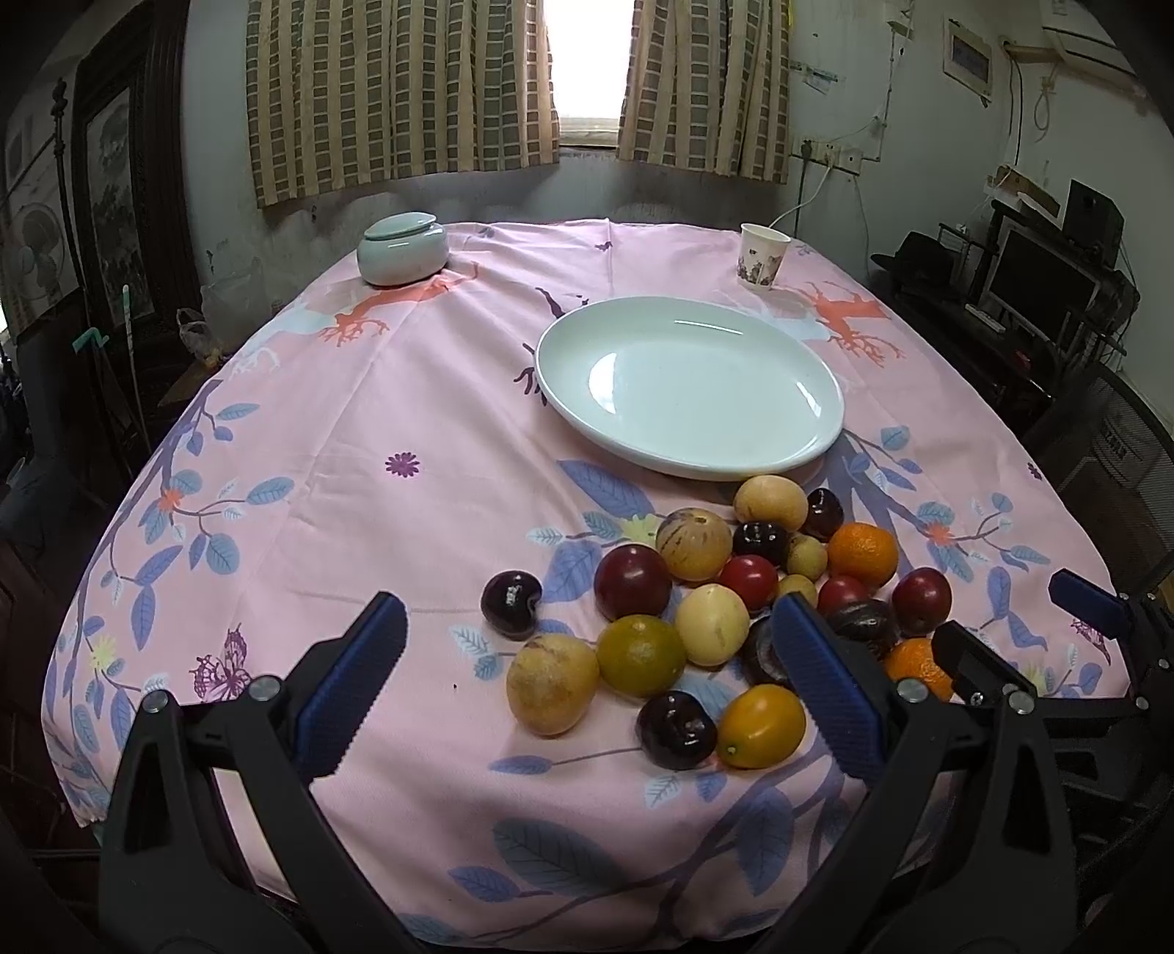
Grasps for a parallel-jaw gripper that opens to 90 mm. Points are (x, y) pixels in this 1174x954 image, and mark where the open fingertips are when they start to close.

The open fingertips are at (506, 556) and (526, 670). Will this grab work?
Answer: No

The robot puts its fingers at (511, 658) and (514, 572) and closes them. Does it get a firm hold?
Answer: No

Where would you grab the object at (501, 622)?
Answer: [[463, 620], [563, 595]]

